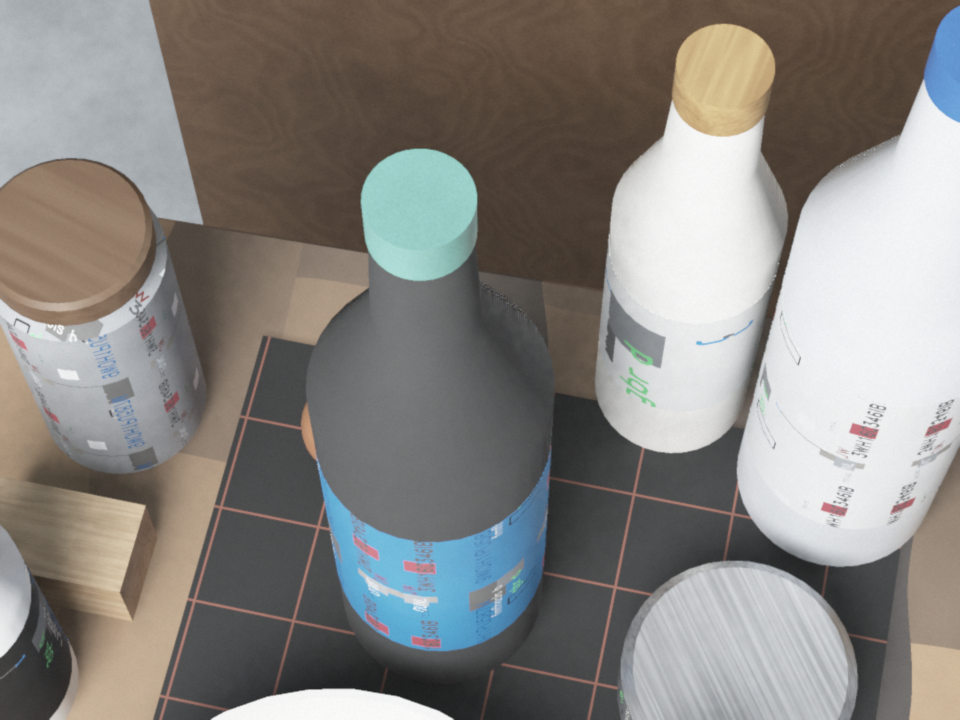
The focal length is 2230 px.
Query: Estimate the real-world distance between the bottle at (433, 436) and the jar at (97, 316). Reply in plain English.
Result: Roughly 160 mm.
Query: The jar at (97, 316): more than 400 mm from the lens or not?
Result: yes
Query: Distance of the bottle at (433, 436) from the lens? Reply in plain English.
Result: Maybe 647 mm.
